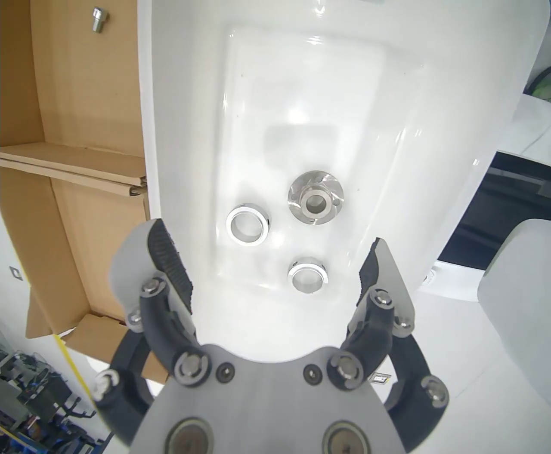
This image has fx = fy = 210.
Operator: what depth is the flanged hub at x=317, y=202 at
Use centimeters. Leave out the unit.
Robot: 19.9
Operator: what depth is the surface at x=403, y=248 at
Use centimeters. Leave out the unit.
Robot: 22.5
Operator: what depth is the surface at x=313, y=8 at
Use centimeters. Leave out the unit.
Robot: 15.2
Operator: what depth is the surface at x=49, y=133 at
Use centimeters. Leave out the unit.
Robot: 23.7
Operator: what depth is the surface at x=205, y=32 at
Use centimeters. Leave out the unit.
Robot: 17.3
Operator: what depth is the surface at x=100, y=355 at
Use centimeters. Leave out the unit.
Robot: 32.1
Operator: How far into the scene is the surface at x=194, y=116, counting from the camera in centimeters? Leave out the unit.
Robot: 20.1
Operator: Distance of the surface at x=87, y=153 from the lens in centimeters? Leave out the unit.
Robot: 22.0
